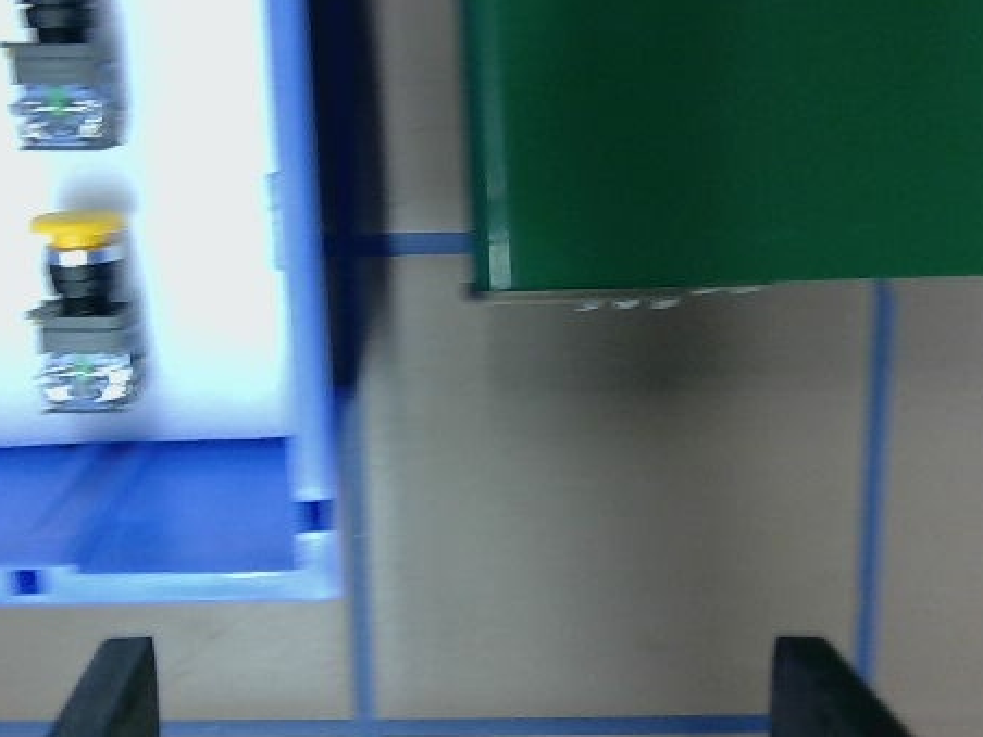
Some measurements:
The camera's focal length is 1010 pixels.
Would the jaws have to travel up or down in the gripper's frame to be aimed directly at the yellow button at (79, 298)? up
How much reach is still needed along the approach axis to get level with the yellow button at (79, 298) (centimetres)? 25.0 cm
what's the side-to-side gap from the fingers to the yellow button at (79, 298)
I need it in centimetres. 14.2 cm to the left
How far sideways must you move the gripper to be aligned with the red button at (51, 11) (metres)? 0.146 m to the left
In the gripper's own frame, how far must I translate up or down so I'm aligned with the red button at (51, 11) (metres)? 0.140 m up
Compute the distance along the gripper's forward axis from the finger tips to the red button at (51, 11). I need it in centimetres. 24.3 cm
